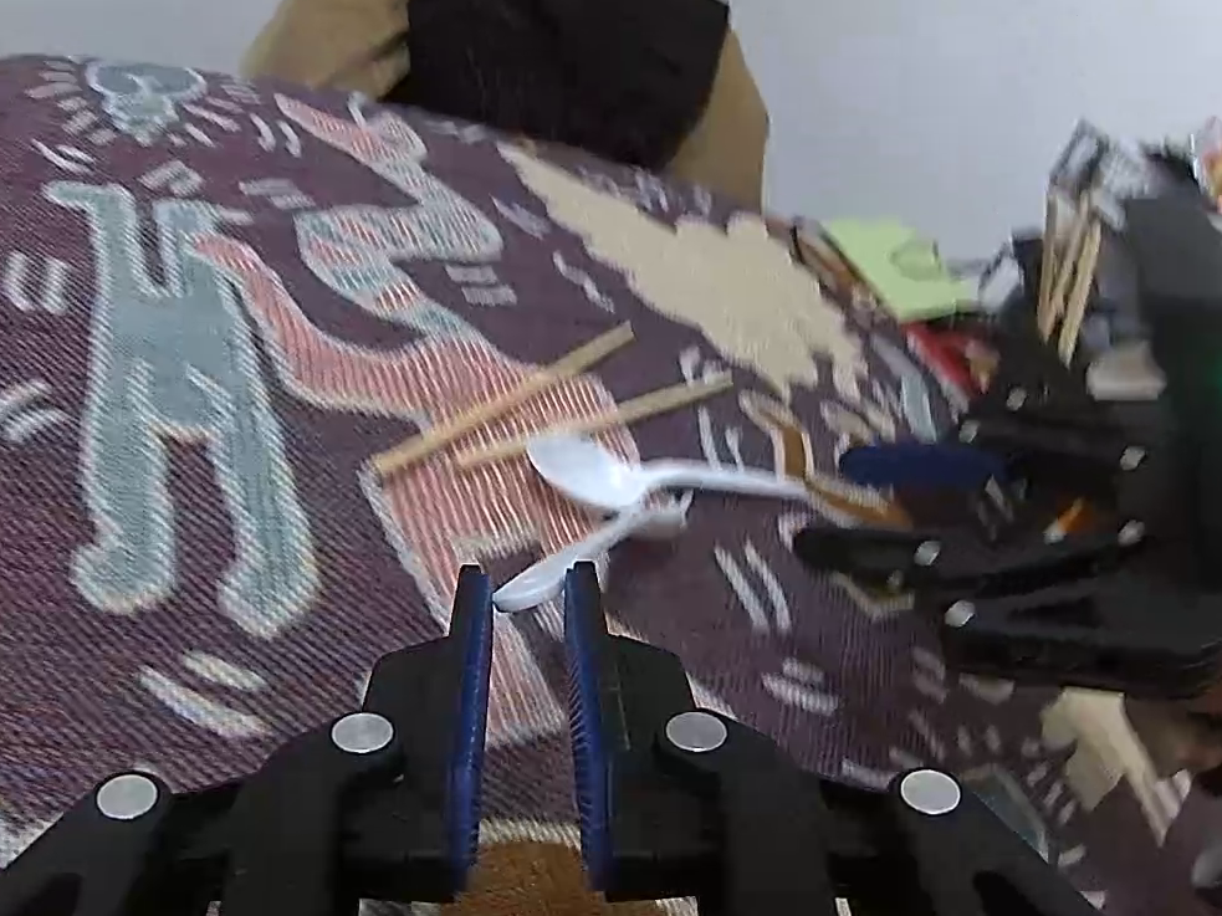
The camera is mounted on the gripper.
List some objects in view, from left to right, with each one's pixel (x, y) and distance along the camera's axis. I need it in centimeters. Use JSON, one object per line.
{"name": "white plastic spoon", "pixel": [538, 582], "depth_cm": 24.1}
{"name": "white plastic spoon", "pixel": [582, 470], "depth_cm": 27.7}
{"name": "green sticky note pad", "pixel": [904, 269], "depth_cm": 69.9}

